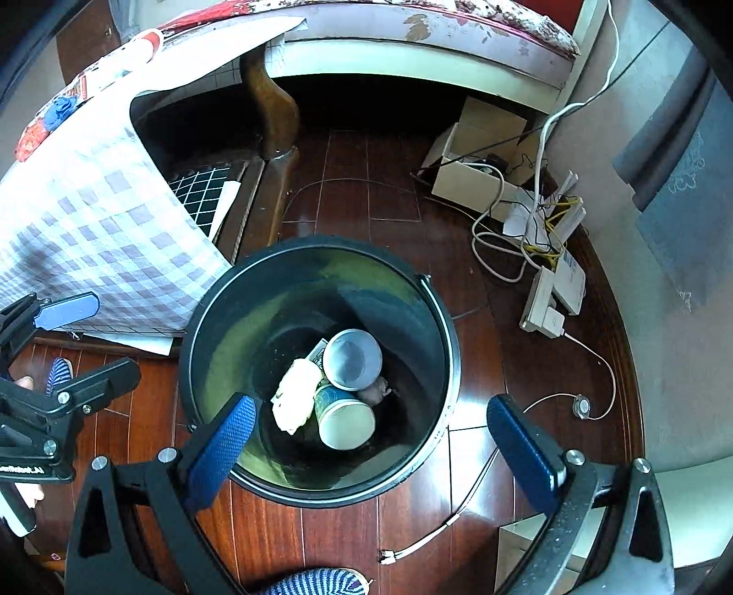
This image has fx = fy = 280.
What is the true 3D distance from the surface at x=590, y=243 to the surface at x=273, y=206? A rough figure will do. about 0.76m
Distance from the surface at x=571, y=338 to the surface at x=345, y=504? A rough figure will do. about 0.56m
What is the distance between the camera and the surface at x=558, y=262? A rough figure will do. about 0.53m
